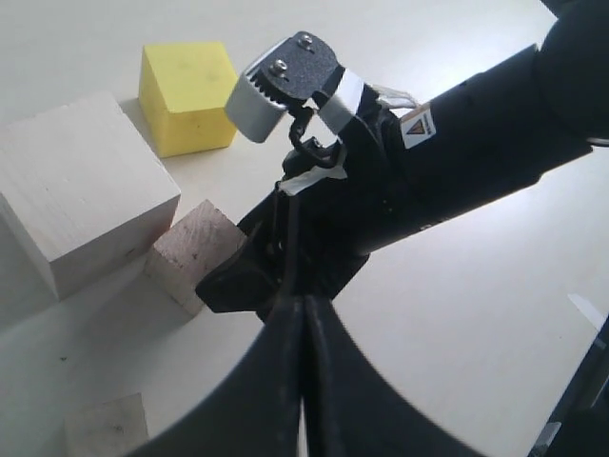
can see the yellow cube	yes
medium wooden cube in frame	yes
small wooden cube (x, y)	(106,423)
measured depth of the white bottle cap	no white bottle cap in this image
